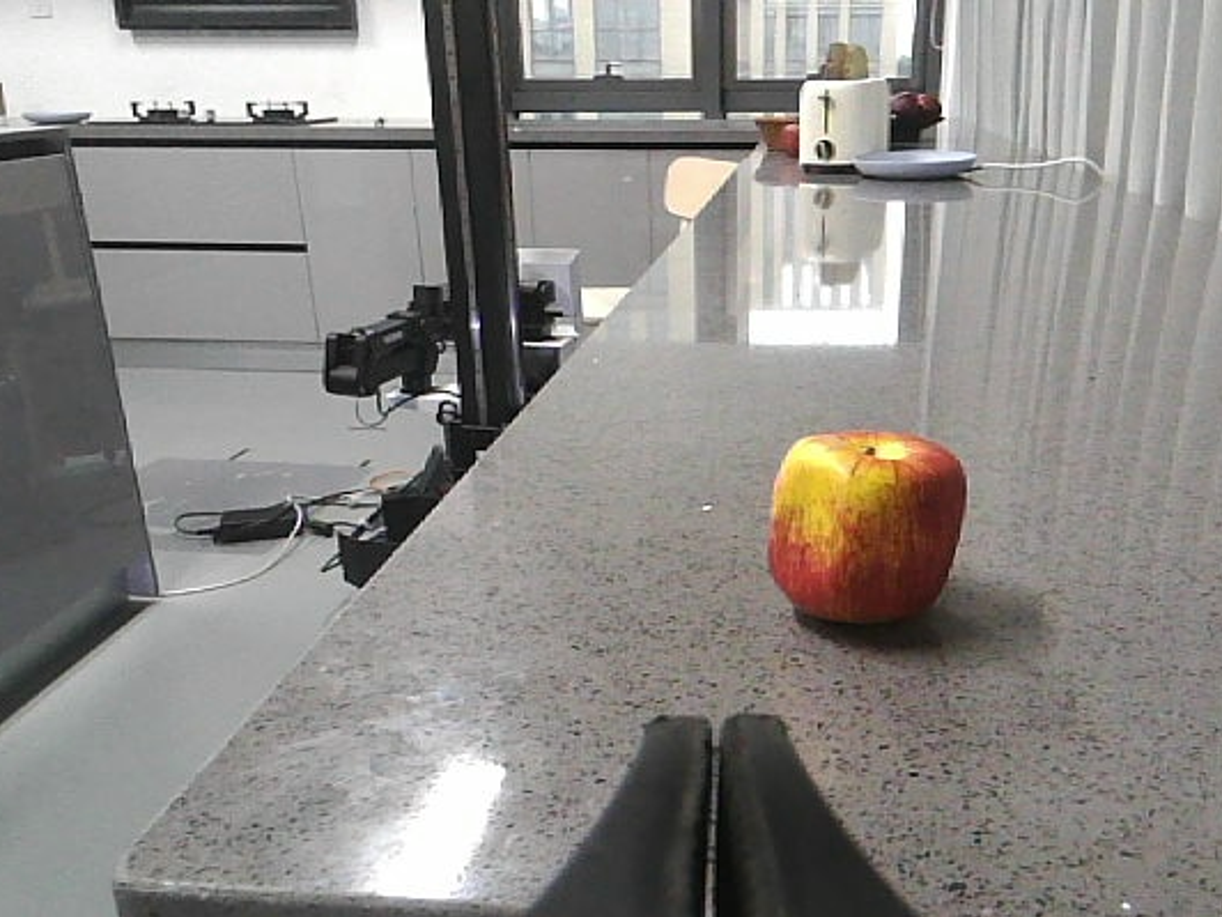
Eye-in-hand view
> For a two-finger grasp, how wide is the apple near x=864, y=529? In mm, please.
69
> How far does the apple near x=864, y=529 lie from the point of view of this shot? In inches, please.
15.2
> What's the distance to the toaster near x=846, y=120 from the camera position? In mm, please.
2219
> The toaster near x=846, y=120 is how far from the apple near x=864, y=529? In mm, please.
2000
